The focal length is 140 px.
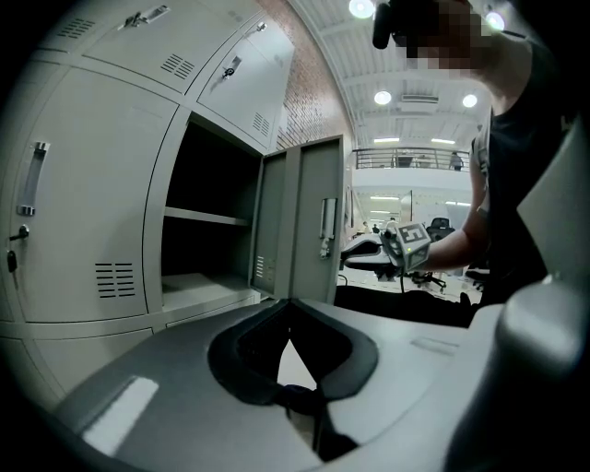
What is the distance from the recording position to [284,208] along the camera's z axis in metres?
0.362

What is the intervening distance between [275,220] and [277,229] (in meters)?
0.026

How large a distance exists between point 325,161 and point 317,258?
23.7 centimetres

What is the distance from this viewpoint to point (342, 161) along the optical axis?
289mm

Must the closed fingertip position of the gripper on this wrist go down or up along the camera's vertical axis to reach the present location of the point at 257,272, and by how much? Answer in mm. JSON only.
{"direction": "down", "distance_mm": 60}

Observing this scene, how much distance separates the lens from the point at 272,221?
1.281ft

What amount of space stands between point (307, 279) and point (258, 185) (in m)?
0.319

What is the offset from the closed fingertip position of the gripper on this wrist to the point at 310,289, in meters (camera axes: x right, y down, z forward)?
(0.026, 0.074, 0.208)

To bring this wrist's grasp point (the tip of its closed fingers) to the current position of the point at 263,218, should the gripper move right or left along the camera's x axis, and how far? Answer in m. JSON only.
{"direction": "left", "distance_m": 0.107}

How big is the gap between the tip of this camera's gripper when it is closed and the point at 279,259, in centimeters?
25.6

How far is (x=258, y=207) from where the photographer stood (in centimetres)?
42.1

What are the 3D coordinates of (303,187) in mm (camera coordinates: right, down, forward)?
(20, -122, 343)

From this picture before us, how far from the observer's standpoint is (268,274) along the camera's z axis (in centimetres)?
38.6

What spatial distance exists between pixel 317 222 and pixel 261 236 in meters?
0.183

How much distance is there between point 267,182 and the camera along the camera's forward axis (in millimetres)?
414

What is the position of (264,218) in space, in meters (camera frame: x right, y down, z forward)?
(-0.095, -0.053, 0.411)

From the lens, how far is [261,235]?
16.21 inches

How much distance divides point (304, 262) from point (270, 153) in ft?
1.159

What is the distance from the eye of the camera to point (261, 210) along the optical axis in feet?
1.375

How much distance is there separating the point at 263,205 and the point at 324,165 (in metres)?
0.214

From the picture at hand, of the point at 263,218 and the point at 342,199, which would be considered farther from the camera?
the point at 263,218

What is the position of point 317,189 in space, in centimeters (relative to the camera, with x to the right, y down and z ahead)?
(5.2, -11.1, 32.3)

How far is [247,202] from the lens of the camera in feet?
1.562
